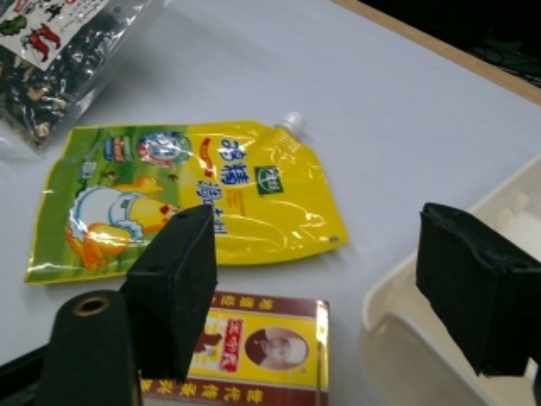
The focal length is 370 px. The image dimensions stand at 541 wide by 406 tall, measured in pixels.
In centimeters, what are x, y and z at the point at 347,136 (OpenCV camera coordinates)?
(7.2, -6.2, 33.9)

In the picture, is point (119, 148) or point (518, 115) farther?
point (518, 115)

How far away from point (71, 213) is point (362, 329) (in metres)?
0.20

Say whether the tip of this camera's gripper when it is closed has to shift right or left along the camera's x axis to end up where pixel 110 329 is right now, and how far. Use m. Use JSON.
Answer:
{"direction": "left", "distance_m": 0.039}

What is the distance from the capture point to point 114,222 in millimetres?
244

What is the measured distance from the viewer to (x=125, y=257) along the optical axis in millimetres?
236

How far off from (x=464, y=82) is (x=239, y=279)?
34.2 cm

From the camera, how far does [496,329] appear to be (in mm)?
69

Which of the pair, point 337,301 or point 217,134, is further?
point 217,134

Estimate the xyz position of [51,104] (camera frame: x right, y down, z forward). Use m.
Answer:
(-0.192, -0.087, 0.330)

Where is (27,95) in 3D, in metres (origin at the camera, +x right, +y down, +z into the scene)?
(-0.217, -0.096, 0.336)

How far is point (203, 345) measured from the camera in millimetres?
191

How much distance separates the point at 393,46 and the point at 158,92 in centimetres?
29.0

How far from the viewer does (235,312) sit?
204mm

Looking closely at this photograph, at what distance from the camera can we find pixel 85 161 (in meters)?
0.28

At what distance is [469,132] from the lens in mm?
344

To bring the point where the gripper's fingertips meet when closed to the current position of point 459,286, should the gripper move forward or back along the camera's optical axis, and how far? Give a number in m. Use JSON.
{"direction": "back", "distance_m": 0.033}

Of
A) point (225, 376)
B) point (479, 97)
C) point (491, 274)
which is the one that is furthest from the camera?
point (479, 97)

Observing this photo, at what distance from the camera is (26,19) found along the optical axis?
14.15 inches

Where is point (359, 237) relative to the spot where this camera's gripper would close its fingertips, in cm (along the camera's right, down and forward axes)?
(5.1, 1.9, 15.3)

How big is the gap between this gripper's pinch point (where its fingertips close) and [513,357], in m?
0.06

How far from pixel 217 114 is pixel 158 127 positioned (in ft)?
0.21

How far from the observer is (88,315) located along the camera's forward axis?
0.210ft

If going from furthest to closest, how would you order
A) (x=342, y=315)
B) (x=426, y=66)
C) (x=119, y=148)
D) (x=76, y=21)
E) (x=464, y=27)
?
(x=464, y=27)
(x=426, y=66)
(x=76, y=21)
(x=119, y=148)
(x=342, y=315)

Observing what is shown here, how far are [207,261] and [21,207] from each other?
257 mm

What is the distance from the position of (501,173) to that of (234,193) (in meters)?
0.23

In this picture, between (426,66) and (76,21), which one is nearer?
(76,21)
